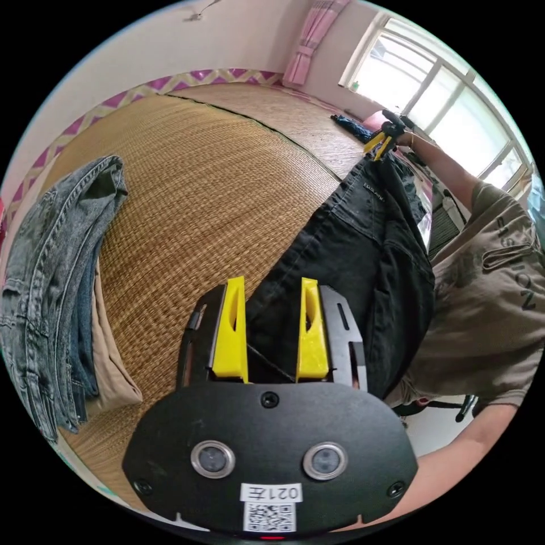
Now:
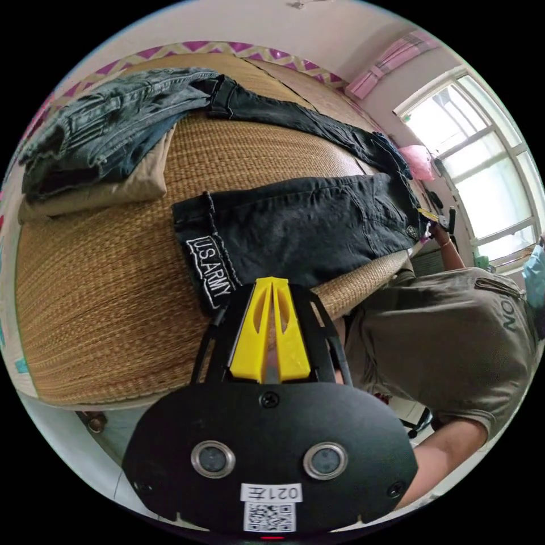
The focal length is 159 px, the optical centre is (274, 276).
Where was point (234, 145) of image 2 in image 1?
[170, 271]
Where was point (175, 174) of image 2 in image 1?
[131, 356]
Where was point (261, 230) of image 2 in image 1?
hidden
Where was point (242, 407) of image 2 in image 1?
on the gripper
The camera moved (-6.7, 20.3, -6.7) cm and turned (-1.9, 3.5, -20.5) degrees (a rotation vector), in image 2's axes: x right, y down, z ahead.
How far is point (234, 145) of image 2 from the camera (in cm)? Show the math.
Same point in image 1: (170, 271)
Lens distortion: too large to triangulate
Depth ≈ 25.9 cm
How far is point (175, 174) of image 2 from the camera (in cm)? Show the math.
Same point in image 1: (131, 356)
Lens distortion: too large to triangulate
Depth ≈ 20.7 cm
